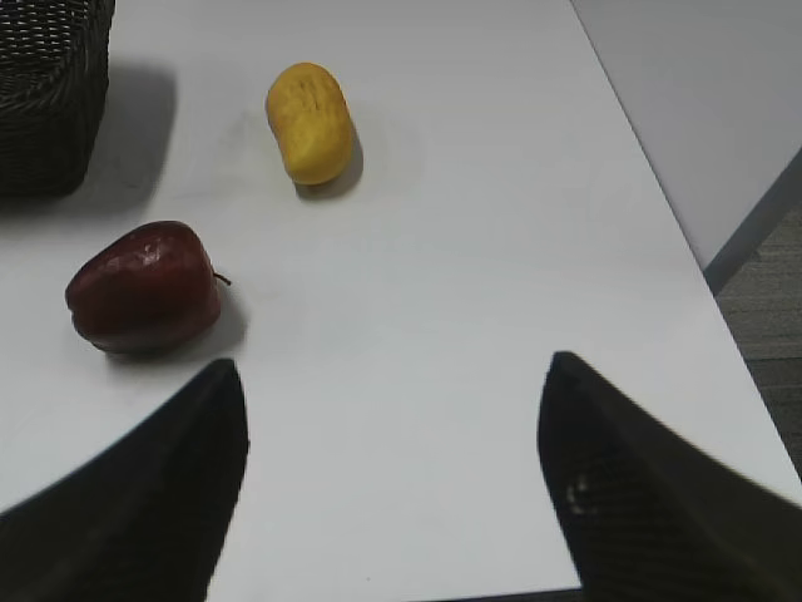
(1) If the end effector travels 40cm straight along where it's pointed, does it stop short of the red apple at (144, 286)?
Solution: No
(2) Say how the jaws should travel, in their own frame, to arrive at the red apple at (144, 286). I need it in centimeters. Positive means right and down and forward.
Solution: -13.9, 7.6, 22.0
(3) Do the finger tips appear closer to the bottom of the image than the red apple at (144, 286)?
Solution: Yes
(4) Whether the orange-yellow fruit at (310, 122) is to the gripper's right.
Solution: No
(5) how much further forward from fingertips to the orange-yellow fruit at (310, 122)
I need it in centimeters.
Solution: 37.2
